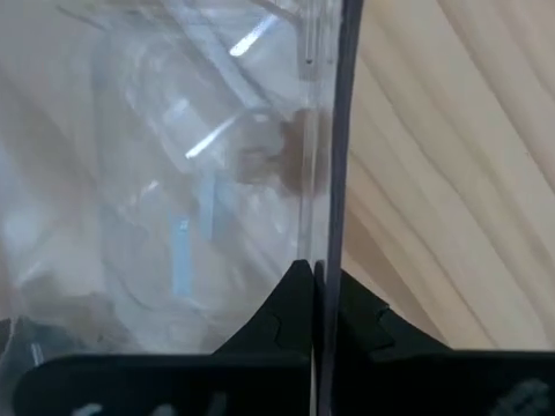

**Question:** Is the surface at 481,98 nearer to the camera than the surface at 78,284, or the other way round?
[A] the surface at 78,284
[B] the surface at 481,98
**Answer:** B

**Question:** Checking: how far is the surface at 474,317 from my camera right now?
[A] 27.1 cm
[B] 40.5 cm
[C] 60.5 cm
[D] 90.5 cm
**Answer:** A

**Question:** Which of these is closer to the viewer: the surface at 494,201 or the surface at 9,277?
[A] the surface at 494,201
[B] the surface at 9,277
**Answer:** A

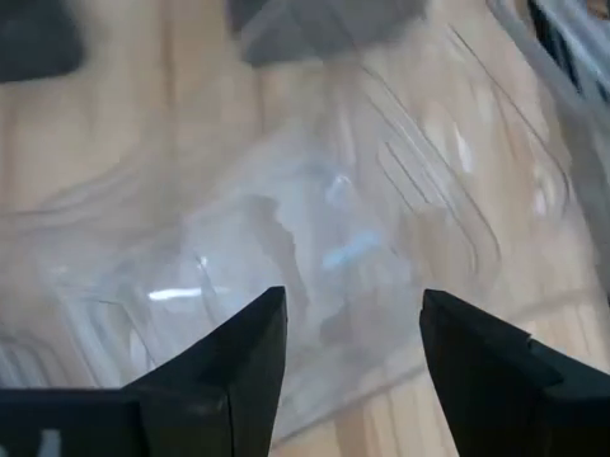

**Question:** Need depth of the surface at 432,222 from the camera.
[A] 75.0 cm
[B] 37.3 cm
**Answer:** B

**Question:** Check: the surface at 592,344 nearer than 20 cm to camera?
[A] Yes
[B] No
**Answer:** B

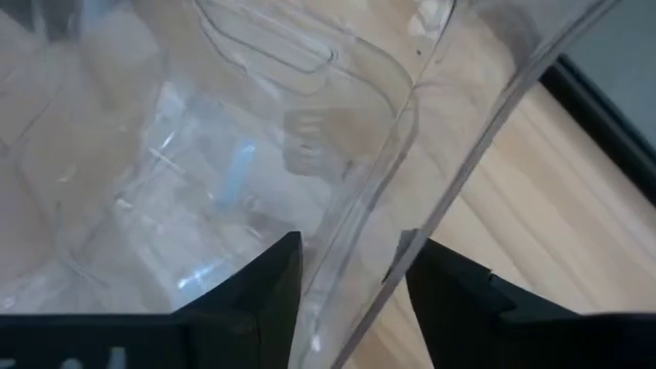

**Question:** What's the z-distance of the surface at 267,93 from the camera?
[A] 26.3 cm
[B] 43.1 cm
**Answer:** A

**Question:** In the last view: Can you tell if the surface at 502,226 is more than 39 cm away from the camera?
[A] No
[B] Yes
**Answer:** A

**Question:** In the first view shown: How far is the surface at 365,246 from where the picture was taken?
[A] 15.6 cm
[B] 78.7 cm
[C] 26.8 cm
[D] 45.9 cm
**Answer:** C

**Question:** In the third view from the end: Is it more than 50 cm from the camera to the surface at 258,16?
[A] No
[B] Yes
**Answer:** A

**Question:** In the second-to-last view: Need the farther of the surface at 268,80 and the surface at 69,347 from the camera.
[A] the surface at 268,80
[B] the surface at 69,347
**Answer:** A

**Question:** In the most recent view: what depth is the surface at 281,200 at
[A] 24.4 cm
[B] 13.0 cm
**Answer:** A

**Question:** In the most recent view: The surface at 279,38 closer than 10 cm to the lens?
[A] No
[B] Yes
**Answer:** A

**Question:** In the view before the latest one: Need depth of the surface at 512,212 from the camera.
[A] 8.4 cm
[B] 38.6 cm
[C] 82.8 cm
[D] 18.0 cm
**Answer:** B

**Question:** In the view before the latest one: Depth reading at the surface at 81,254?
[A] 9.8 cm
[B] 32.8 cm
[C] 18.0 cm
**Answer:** B

